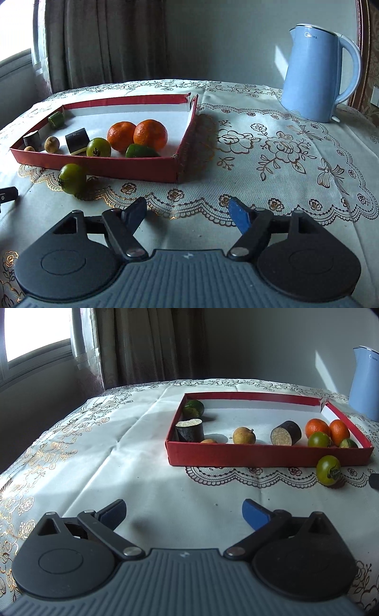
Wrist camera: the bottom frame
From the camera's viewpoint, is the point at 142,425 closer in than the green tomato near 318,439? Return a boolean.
false
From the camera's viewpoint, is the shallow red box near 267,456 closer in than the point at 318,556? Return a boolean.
false
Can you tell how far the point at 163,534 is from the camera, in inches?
The camera is 5.5 in from the point at 163,534.
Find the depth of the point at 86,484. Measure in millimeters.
The point at 86,484 sits about 197 mm away.
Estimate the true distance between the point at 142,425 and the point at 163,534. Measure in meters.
About 0.217 m apart.
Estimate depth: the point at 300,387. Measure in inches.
It's roughly 20.1 in from the lens.
